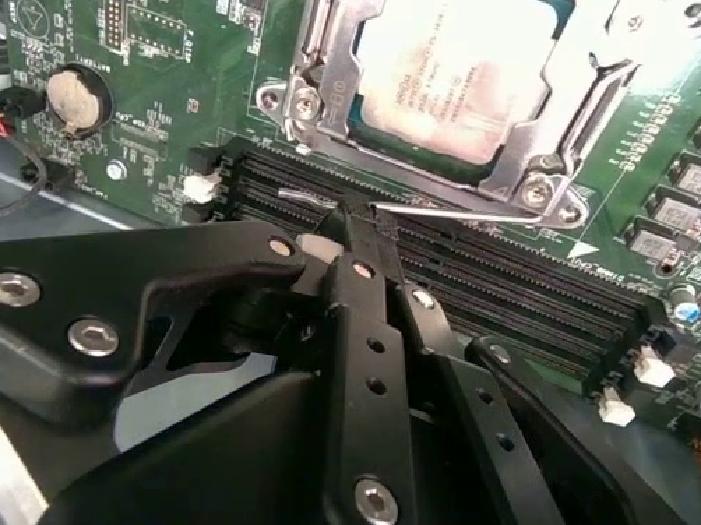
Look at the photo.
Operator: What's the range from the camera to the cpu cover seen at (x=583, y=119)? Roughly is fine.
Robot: Depth: 14 centimetres.
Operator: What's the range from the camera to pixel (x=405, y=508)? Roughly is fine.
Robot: Depth: 6 centimetres.
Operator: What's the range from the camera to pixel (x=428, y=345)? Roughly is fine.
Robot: Depth: 11 centimetres.
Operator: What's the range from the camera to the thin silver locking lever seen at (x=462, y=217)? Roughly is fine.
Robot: Depth: 17 centimetres.
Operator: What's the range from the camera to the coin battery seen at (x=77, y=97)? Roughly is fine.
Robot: Depth: 18 centimetres.
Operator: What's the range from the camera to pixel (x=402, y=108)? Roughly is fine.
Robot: Depth: 15 centimetres.
